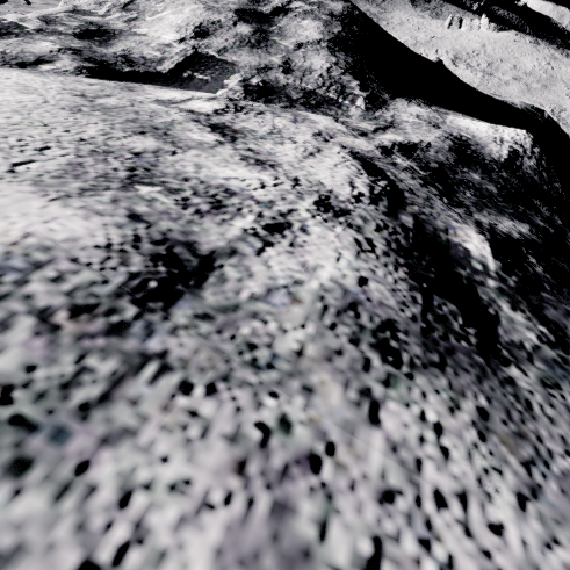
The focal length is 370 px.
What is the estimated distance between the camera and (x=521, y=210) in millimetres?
2092

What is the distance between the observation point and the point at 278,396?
0.72m

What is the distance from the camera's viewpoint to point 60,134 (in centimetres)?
144

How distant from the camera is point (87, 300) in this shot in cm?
77

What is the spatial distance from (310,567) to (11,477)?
0.43 metres

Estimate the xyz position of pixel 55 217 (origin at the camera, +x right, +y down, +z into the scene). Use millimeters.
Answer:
(-589, -173, 938)

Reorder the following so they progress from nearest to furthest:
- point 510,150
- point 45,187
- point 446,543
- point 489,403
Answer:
point 446,543, point 489,403, point 45,187, point 510,150

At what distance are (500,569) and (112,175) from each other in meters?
1.37

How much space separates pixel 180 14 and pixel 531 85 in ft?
200

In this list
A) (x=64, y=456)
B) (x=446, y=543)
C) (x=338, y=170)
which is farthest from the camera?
(x=338, y=170)

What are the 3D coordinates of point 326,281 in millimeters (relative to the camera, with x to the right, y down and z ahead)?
(112, -10, 1007)

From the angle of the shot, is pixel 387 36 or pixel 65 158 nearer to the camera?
pixel 65 158

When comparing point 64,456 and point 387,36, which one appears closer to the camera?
point 64,456

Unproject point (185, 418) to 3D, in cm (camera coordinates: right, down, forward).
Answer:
(-17, 23, 64)

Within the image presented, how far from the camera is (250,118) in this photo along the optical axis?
2014mm

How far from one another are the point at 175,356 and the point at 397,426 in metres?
0.46

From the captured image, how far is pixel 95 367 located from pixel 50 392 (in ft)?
0.26

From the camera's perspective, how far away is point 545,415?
900mm

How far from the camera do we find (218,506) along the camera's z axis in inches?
21.4

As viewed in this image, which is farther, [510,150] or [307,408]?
[510,150]

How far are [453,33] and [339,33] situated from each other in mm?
81719

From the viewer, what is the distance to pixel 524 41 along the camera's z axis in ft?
201

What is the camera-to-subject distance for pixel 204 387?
0.70m
